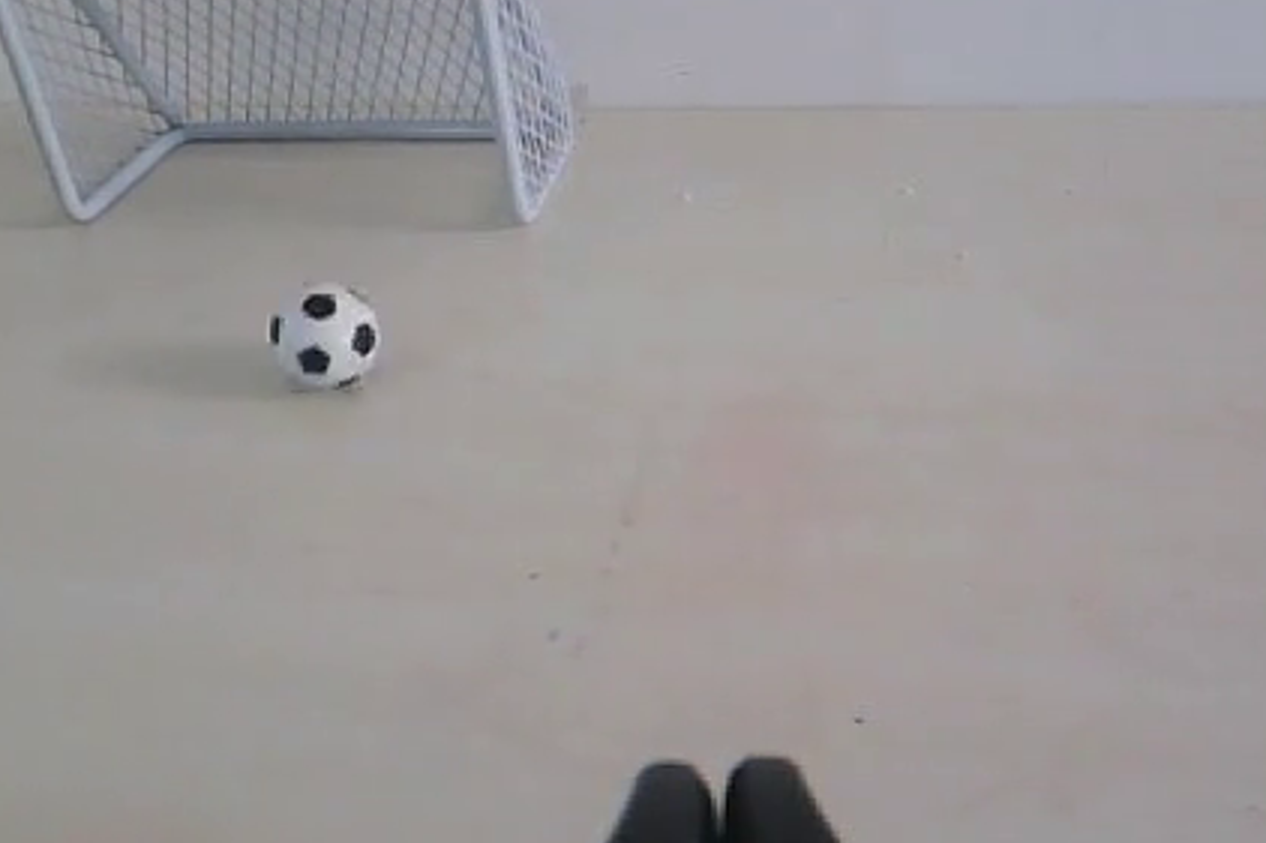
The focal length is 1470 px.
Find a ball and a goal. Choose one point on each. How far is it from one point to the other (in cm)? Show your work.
Ball: pixel (325, 340), depth ≈ 49.3 cm
Goal: pixel (157, 31), depth ≈ 67.5 cm
Difference across the image ≈ 20.0 cm
Depth difference = 67.5 - 49.3 = 18.2 cm
Distance = √(difference across the image² + depth difference²) = √(20.0² + 18.2²) = 27.0 cm
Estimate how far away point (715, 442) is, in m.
0.465
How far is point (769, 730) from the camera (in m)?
0.363
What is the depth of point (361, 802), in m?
0.353
